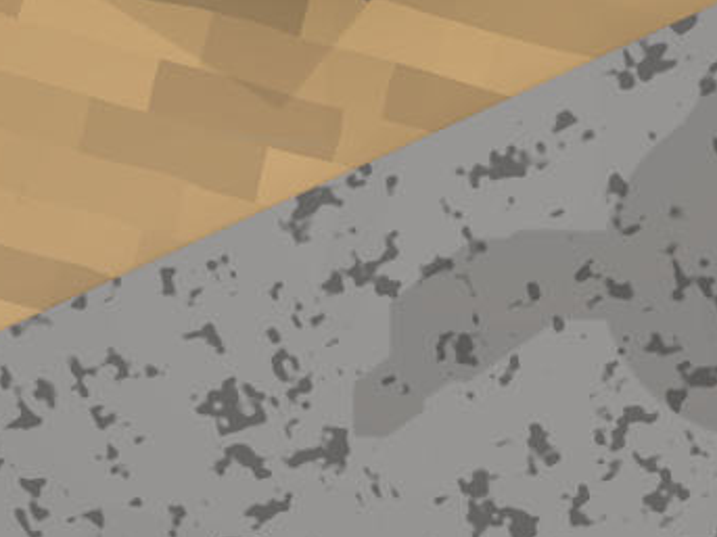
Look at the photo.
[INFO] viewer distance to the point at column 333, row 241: 0.221 metres
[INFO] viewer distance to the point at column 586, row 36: 0.214 metres
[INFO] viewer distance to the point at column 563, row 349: 0.220 metres
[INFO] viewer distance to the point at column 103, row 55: 0.223 metres
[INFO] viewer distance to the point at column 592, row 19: 0.214 metres
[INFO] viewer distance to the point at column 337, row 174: 0.222 metres
